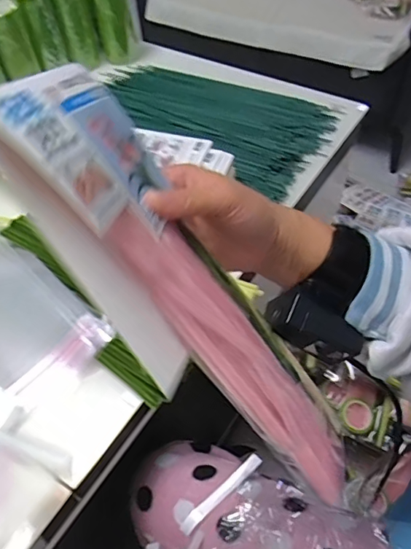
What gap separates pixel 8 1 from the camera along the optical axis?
75.6 cm

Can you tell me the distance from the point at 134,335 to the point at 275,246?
13.5cm

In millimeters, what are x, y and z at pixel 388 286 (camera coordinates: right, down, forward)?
(128, 8, 349)

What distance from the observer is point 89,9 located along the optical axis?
85.1cm

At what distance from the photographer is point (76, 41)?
87.7cm

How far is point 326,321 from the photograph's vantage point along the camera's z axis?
1.141 ft

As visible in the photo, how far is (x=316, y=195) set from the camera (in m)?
1.308

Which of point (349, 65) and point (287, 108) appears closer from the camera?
point (287, 108)

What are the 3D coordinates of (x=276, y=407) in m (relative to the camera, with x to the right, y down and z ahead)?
(0.043, 0.080, 0.300)

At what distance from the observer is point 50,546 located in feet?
1.425

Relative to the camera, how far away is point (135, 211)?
0.262 metres

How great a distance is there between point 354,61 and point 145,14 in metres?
0.708

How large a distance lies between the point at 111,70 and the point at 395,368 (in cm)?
75.5

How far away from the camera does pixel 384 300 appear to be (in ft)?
1.145

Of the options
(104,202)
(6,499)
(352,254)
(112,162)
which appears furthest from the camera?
(6,499)

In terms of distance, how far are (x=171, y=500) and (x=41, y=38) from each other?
0.740m

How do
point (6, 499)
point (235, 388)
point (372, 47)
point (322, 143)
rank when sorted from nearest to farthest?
point (235, 388) → point (6, 499) → point (322, 143) → point (372, 47)

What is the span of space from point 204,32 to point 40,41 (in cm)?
85.6

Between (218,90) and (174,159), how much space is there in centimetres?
25.0

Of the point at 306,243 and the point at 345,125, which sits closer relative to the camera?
the point at 306,243

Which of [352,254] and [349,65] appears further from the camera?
[349,65]

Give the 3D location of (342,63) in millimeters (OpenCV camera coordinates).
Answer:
(366, -561, 1333)

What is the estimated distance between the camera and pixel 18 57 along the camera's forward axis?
79.9cm
